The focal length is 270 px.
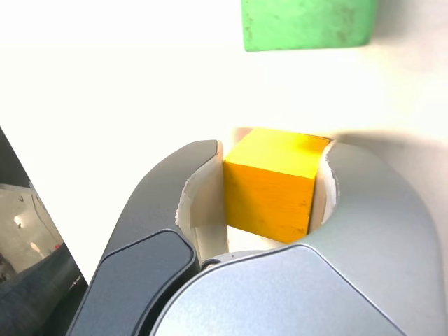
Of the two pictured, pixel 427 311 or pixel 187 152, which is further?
pixel 187 152

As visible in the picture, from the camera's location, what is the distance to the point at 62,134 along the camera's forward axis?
244 mm

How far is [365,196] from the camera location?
7.4 centimetres

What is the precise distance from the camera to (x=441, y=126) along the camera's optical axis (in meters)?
0.109

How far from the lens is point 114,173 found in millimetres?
234

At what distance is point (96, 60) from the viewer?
180 millimetres

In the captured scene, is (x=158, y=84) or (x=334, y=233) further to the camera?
(x=158, y=84)

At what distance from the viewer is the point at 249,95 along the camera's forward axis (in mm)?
141

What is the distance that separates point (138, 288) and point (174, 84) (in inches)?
4.92

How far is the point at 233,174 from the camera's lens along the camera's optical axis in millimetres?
111

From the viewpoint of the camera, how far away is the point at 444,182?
0.390ft

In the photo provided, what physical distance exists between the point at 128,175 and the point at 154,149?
0.155 ft

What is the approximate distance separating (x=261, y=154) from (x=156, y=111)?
3.62 inches

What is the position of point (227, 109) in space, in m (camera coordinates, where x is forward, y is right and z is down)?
(0.151, 0.003, -0.032)

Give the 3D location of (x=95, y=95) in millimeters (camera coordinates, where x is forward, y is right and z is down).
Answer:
(197, -92, -53)

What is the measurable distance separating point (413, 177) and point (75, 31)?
0.694ft

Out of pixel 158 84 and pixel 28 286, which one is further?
pixel 28 286
